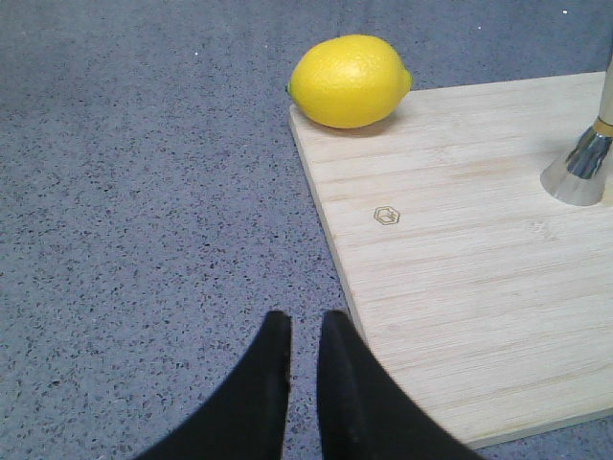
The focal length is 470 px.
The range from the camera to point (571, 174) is 31.6 centimeters.
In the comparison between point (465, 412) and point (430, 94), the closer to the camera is point (465, 412).
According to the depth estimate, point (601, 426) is 23.4 centimeters from the camera.
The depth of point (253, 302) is 28.2 centimeters.
